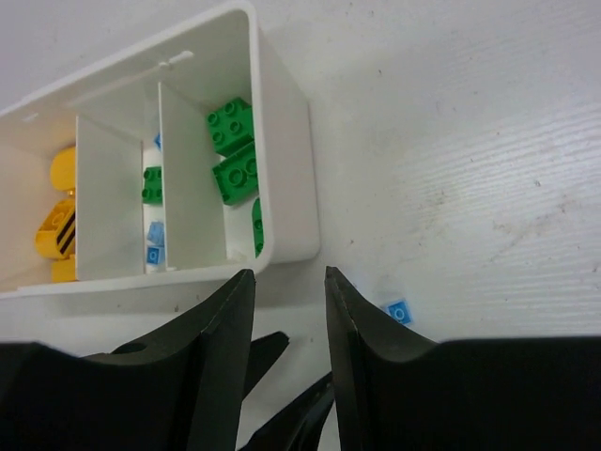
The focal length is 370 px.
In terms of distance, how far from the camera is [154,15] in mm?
350

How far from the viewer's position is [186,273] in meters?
0.19

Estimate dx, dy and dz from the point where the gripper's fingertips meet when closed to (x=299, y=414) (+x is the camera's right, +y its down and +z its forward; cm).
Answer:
(0.4, 7.0, 2.8)

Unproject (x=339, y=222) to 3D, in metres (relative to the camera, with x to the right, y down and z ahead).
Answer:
(0.025, -0.004, 0.253)

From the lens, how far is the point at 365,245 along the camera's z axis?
244 millimetres

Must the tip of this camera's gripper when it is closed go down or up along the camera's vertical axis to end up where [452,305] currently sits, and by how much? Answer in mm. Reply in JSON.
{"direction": "down", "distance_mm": 27}

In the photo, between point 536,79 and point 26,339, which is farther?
point 26,339

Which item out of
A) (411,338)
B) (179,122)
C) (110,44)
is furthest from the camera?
(110,44)

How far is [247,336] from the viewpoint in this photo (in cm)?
12.5

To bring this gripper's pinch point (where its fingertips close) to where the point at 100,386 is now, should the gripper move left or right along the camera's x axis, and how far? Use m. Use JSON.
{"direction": "left", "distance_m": 0.018}

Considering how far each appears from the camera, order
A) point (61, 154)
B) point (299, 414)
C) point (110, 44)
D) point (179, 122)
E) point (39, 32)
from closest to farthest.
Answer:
point (299, 414)
point (179, 122)
point (61, 154)
point (110, 44)
point (39, 32)

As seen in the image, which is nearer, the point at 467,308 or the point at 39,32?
the point at 467,308

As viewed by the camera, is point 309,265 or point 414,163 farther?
point 309,265

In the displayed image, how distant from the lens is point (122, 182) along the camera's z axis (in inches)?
12.10

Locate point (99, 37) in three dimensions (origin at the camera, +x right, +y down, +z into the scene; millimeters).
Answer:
(-213, -200, 384)

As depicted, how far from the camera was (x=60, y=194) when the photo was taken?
0.35 m

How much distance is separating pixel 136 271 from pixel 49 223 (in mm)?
102

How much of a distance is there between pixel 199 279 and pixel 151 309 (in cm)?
16.3

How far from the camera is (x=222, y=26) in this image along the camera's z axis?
0.654 feet

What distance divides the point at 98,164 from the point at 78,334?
177 millimetres

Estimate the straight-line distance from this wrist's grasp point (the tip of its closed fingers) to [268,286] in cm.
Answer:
12.7

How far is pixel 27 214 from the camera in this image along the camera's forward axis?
1.076 feet

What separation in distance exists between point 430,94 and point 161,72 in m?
0.17

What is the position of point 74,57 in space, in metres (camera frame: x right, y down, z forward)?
(-0.248, -0.185, 0.399)

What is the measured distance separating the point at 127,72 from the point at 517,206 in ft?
0.82

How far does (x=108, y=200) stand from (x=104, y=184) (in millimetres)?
13

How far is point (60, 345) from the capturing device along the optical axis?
1.205ft
